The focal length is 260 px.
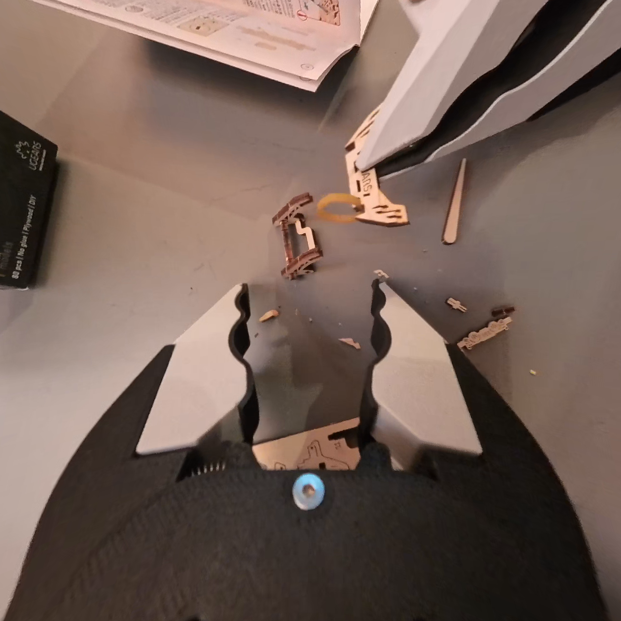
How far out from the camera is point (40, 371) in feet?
0.508

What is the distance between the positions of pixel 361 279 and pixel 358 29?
0.151 m

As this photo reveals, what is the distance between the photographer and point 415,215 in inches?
6.12

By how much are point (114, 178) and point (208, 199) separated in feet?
0.211

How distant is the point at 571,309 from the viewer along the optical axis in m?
0.144

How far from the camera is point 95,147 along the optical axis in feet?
0.562

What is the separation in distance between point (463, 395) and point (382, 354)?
30mm

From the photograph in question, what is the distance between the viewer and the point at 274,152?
16.5 cm

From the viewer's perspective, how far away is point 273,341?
0.494ft

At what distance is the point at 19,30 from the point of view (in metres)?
0.185

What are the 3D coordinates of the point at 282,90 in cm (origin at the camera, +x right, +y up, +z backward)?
(-1.8, 14.3, -17.0)

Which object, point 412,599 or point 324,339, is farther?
point 324,339

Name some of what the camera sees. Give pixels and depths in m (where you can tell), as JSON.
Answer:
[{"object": "yellow rubber band", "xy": [336, 209]}, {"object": "small brown wooden frame assembly", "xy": [297, 235], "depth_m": 0.158}, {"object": "black box", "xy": [23, 201], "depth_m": 0.149}, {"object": "grey table", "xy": [151, 218], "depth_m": 0.163}, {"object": "tapered wooden stick", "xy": [455, 201], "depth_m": 0.151}]

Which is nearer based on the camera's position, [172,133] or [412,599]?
[412,599]

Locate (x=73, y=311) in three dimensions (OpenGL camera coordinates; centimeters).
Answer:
(-14.4, 0.0, -15.8)

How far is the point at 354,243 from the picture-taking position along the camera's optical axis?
15.5 cm

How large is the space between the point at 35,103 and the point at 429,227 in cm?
27.5
